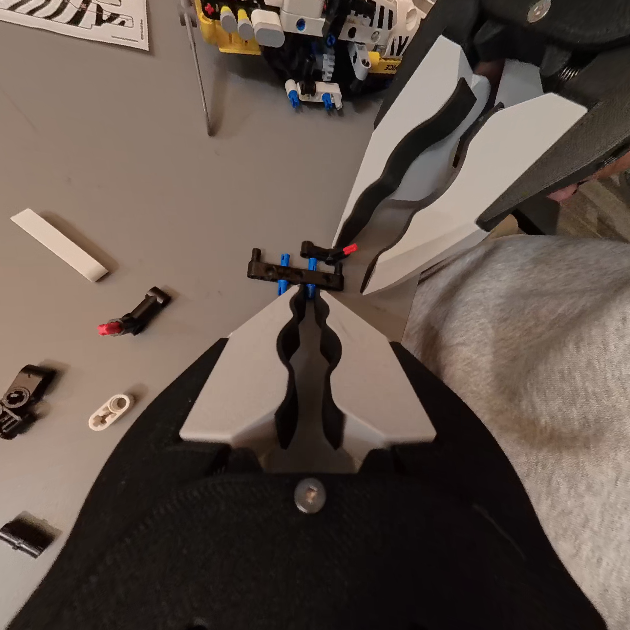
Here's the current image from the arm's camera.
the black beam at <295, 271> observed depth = 5.9 inches
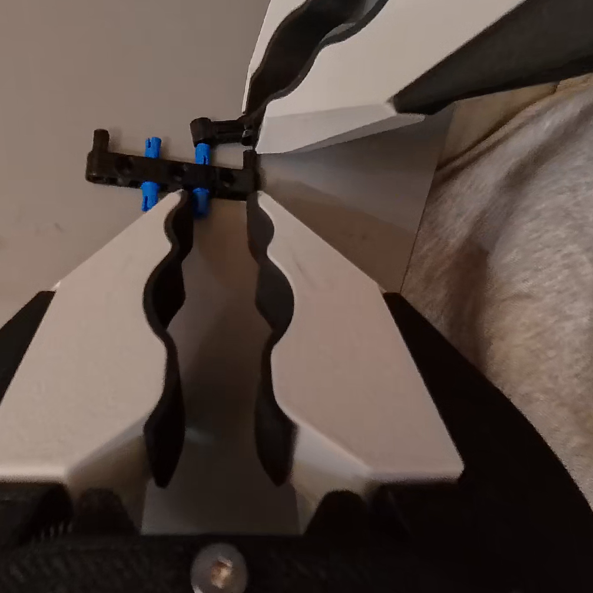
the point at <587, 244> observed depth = 6.6 inches
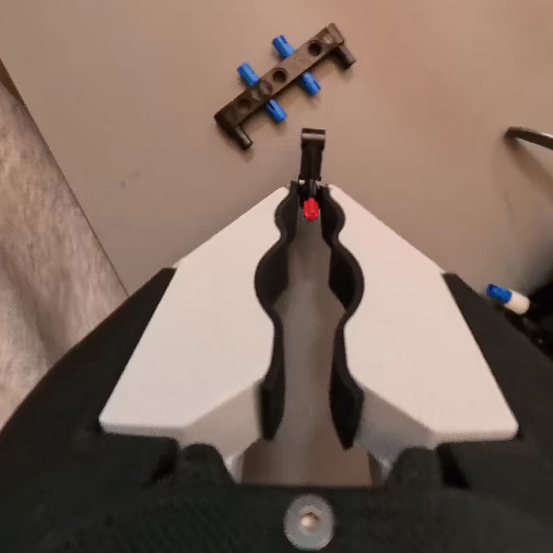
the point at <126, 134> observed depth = 6.3 inches
